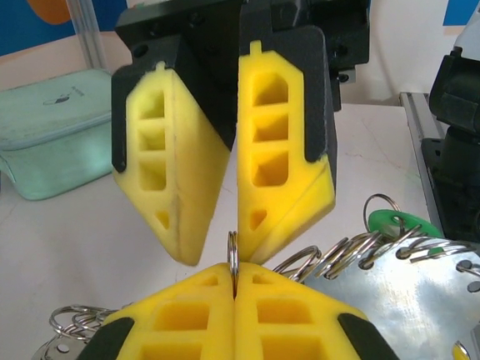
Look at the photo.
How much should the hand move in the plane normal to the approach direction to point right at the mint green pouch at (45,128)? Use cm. 23.2 centimeters to the left / 6.8 centimeters down
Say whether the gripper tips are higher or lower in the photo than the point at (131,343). higher
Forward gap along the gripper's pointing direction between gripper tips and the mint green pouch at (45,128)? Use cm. 30.7 centimeters
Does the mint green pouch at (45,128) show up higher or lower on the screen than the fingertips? higher
